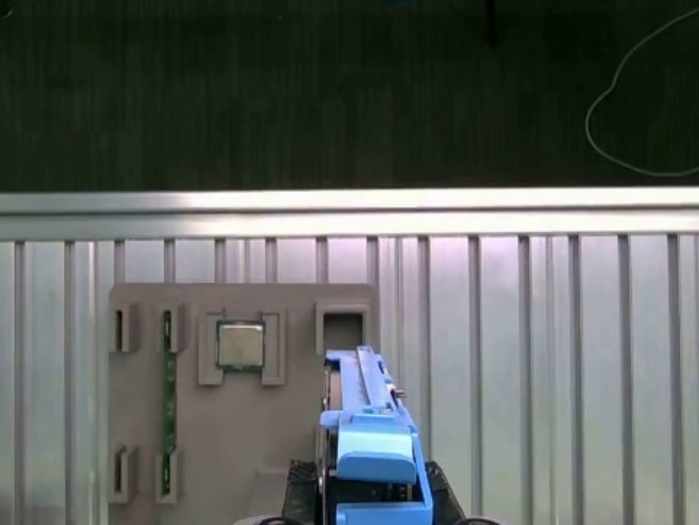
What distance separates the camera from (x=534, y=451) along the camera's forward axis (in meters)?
0.457

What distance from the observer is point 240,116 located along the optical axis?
126.2cm

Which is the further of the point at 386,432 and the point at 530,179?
the point at 530,179

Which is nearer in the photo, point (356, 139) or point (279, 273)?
point (279, 273)

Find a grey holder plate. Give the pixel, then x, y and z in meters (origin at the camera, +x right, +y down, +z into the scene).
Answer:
[247, 440], at (-0.078, 0.135, 0.439)

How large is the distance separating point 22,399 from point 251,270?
8.11 inches

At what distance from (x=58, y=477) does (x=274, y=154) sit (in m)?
0.920

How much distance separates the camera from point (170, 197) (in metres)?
0.443

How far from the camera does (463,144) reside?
1280 mm

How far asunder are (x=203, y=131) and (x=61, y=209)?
2.829ft

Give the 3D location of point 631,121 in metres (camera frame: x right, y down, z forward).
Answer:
(0.638, -0.321, 1.298)

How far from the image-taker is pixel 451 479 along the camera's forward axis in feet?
1.493

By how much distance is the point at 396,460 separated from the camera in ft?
0.420

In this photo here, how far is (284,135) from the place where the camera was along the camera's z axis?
126.5 centimetres

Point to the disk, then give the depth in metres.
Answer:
[369,396], 0.166 metres

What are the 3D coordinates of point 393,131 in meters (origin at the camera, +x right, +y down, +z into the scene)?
(0.098, -0.293, 1.274)

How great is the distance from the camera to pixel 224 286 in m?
0.440

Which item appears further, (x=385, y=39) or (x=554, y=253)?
(x=385, y=39)

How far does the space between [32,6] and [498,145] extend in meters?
1.095

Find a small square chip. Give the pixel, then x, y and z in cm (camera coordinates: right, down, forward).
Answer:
[241,347], at (-8.1, 6.3, 42.8)
